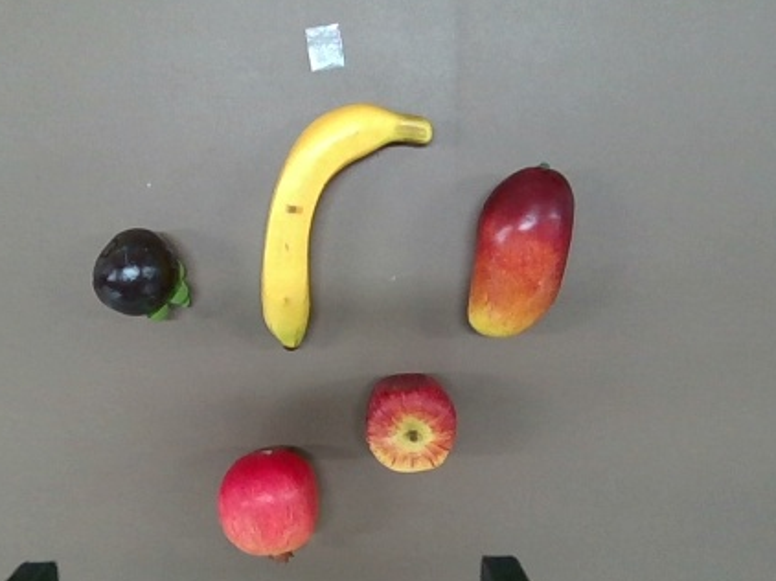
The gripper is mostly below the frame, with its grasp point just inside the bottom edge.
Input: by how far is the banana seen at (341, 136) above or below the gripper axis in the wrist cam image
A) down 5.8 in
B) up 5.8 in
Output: B
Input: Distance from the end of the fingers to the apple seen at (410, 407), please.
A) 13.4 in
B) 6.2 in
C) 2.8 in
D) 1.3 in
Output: A
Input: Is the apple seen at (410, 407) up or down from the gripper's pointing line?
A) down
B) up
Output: A
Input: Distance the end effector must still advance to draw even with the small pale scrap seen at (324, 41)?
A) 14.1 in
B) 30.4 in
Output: A
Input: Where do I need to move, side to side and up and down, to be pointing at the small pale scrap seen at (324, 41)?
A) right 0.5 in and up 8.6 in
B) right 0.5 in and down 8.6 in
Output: A
